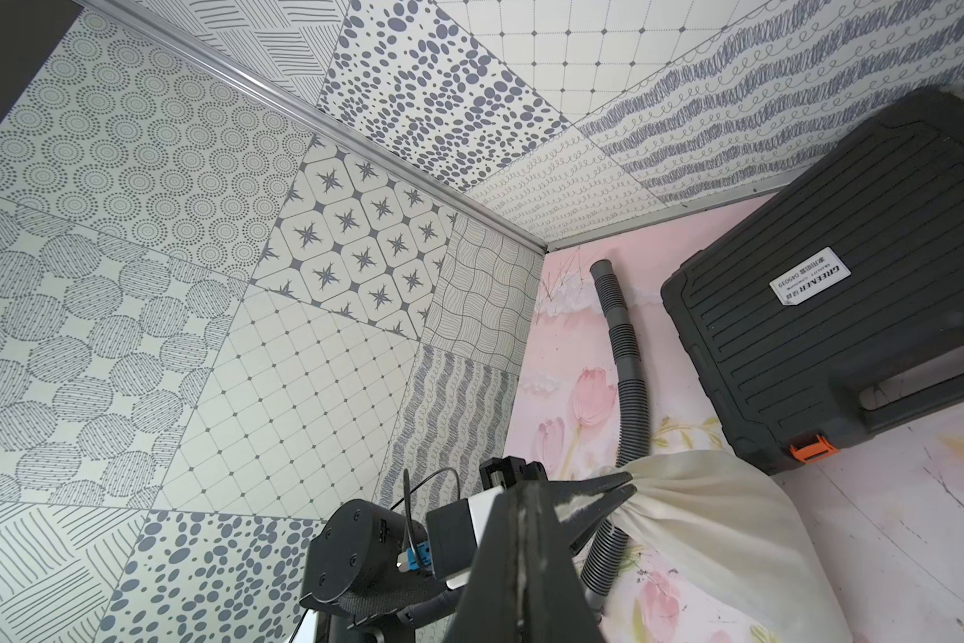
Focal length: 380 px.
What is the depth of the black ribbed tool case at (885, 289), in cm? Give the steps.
Real size ~ 28.6 cm
Edges: (832, 150), (932, 411)
Size in pixels = sqrt((932 - 832)**2 + (411 - 150)**2) = 280 px
Depth = focal length * real size / size in pixels = 380 * 28.6 / 280 = 38.8 cm
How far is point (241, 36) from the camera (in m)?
0.619
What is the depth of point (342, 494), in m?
0.745
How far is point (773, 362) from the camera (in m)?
0.439
